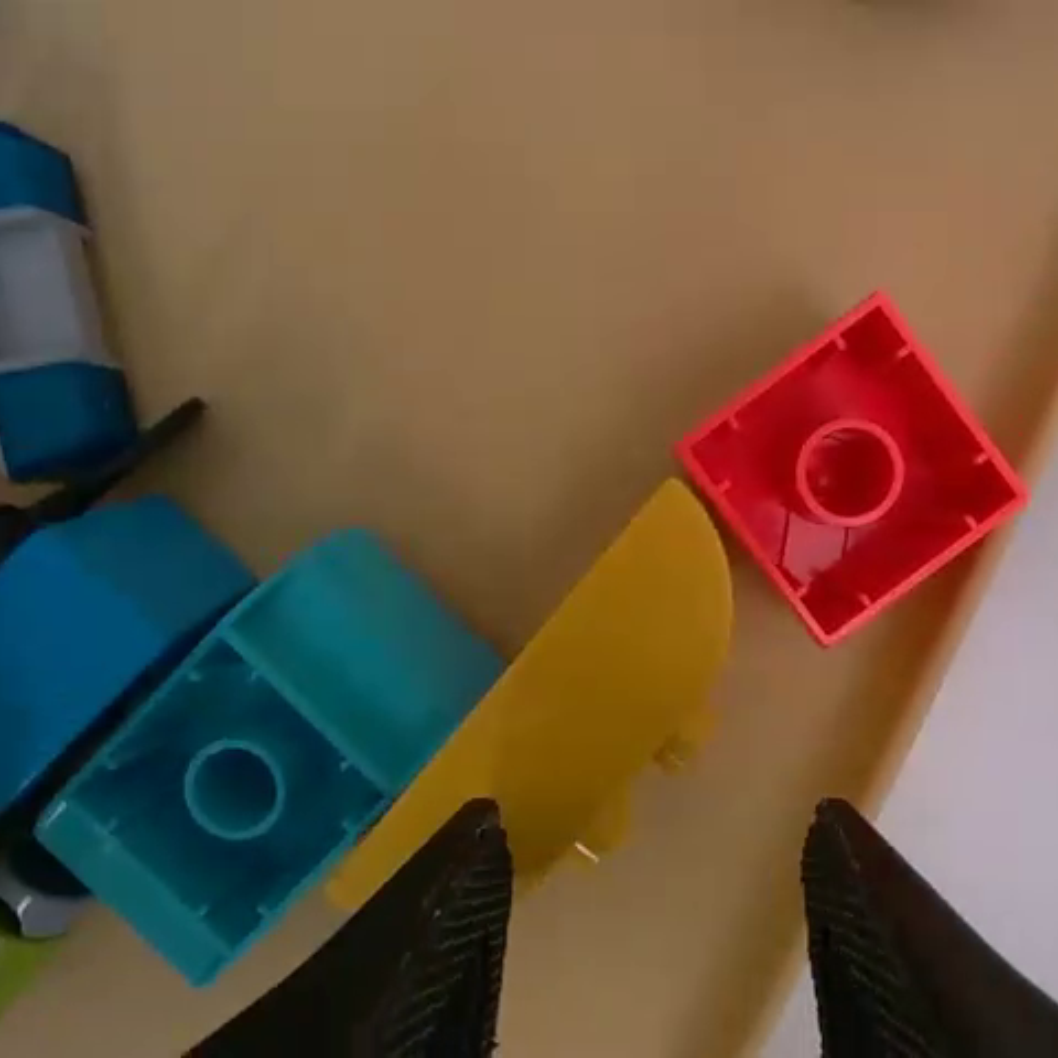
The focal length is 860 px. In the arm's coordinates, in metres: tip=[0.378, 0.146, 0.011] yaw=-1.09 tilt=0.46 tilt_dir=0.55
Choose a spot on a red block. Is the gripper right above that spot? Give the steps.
Red block: at (851, 468)
Going straight down, the gripper lands at: (661, 764)
Error right in the image ≈ 0.026 m
Error up in the image ≈ 0.044 m
Image right, in the arm's axes = (cos(yaw), sin(yaw)) = (cos(-1.09), sin(-1.09)) = (0.462, -0.887)
Image up, in the arm's axes = (-sin(yaw), cos(yaw)) = (0.887, 0.462)
Move = error right × image right + error up × image up = 0.026 × (0.462, -0.887) + 0.044 × (0.887, 0.462) = (0.051, -0.003) m
Goal = tip + move = (0.378, 0.146) + (0.051, -0.003) = (0.429, 0.143) m
Distance to move = √(0.051² + (-0.003)²) = 0.051 m
Lined up (within 0.02 m)? 0.051 ≥ 0.02, so no
